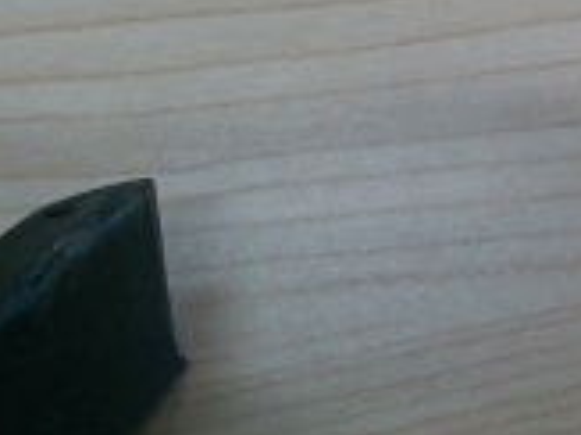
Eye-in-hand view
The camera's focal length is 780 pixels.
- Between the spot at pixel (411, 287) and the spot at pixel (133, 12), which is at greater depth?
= spot at pixel (133, 12)
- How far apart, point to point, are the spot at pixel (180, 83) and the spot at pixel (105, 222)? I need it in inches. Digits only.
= 1.7
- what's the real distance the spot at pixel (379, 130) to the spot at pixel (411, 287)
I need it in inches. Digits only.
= 0.9
